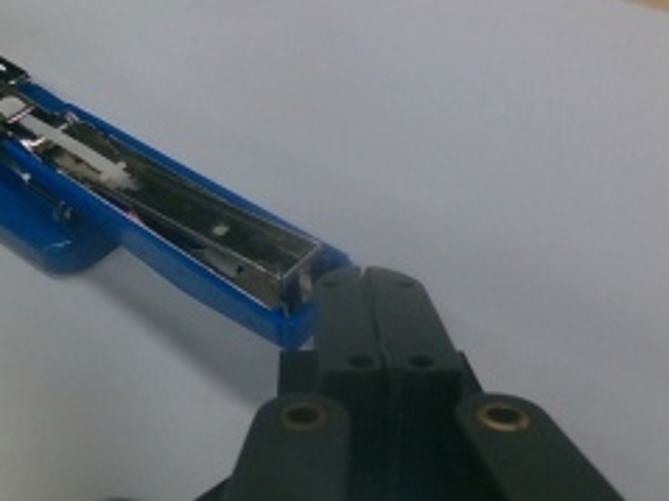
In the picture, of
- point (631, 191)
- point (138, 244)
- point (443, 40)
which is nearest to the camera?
point (138, 244)

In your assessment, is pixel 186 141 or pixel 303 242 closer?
pixel 303 242

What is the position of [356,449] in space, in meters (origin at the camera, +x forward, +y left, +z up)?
(0.077, -0.003, -0.025)

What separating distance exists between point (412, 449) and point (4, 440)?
11.8cm

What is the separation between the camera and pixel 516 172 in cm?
21.3

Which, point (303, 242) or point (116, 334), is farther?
point (116, 334)

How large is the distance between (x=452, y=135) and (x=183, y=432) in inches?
5.61

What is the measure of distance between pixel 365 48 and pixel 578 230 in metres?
0.127

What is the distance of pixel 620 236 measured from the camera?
7.55 inches

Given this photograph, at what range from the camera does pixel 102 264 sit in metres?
0.186

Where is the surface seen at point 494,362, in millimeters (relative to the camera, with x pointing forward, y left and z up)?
(161, -42, -30)

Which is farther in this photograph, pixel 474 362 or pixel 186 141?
pixel 186 141

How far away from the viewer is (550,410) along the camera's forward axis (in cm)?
15.2

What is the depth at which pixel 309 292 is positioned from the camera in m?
0.121

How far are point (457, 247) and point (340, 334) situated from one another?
0.111m

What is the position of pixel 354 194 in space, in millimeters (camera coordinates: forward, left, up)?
(206, -6, 19)

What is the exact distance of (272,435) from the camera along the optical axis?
66 millimetres

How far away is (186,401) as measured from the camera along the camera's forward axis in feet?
0.504

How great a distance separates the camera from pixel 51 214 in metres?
0.182

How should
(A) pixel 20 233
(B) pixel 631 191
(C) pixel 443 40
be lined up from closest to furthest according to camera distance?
(A) pixel 20 233 → (B) pixel 631 191 → (C) pixel 443 40

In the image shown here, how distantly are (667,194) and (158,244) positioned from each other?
0.535 ft

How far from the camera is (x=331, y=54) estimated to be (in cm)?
26.6

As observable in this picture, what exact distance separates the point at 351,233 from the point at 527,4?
0.170 meters
